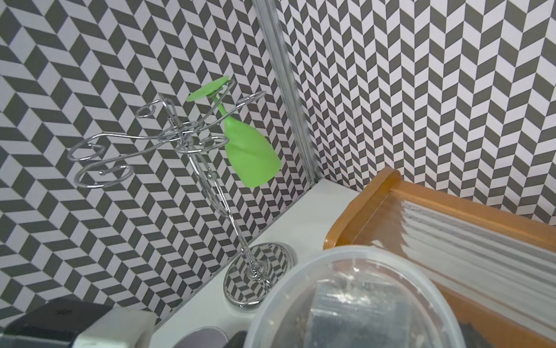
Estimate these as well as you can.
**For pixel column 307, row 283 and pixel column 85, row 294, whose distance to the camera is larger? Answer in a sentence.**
Between pixel column 307, row 283 and pixel column 85, row 294, the object deeper in the scene is pixel column 85, row 294.

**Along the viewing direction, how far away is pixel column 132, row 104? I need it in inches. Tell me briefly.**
The depth of pixel column 132, row 104 is 19.9 inches.

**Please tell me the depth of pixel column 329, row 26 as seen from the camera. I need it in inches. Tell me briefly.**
Pixel column 329, row 26 is at a depth of 19.0 inches.

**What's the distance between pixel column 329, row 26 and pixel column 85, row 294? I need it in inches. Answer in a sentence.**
In the real scene, pixel column 329, row 26 and pixel column 85, row 294 are separated by 25.0 inches, point to point.

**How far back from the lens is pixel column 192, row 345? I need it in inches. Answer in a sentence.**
The camera sees pixel column 192, row 345 at a depth of 18.1 inches.

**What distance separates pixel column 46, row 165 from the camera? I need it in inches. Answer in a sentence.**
In camera coordinates, pixel column 46, row 165 has a depth of 18.8 inches.

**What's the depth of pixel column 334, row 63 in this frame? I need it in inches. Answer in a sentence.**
Seen from the camera, pixel column 334, row 63 lies at a depth of 20.3 inches.

